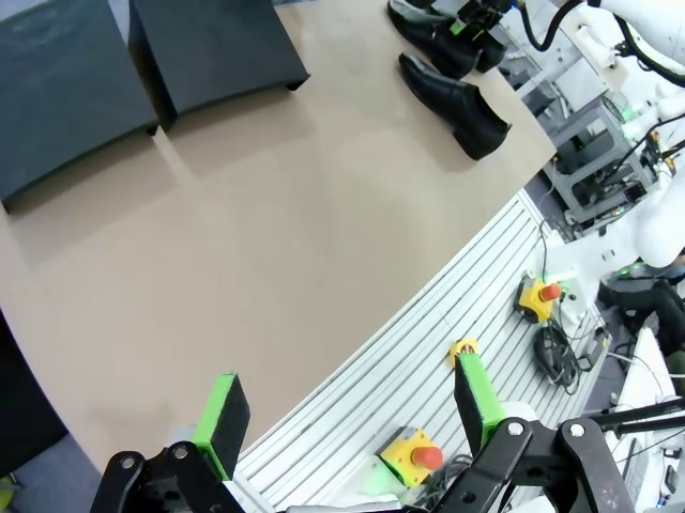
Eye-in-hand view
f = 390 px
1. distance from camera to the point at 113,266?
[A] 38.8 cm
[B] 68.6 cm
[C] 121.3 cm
[A] 38.8 cm
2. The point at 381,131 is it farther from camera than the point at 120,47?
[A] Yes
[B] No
[A] Yes
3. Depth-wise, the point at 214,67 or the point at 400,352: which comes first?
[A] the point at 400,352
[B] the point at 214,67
[B] the point at 214,67
